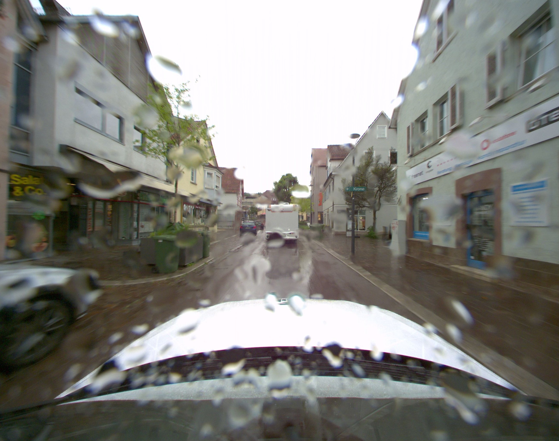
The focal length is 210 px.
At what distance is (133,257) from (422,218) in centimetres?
1209

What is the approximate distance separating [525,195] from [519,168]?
0.59 metres

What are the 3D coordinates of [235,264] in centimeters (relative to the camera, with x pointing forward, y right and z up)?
(719, -166, -156)

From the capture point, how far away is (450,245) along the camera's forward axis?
6412 millimetres

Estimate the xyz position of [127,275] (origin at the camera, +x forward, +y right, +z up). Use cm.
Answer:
(562, -419, -149)

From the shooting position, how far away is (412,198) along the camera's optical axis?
350 inches

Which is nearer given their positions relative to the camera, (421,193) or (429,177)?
(429,177)

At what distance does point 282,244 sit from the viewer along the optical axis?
612 inches

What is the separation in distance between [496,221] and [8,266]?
838 centimetres

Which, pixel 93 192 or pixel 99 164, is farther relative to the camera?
pixel 93 192

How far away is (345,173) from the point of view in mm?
21433

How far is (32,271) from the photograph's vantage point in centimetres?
236

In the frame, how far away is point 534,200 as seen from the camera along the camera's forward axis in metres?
4.12

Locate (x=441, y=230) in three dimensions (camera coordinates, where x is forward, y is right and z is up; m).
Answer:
(6.83, 5.17, -0.36)

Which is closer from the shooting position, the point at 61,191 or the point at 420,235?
the point at 420,235

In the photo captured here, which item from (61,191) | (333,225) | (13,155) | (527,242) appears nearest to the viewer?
(527,242)

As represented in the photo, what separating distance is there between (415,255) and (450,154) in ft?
12.9

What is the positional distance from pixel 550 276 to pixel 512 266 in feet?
2.28

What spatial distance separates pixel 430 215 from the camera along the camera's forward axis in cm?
739

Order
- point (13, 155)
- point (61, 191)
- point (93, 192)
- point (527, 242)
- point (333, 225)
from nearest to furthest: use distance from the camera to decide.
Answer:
point (527, 242) < point (13, 155) < point (93, 192) < point (61, 191) < point (333, 225)

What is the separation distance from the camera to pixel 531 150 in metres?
4.18

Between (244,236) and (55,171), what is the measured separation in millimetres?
13120

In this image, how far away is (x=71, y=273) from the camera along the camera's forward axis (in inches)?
110
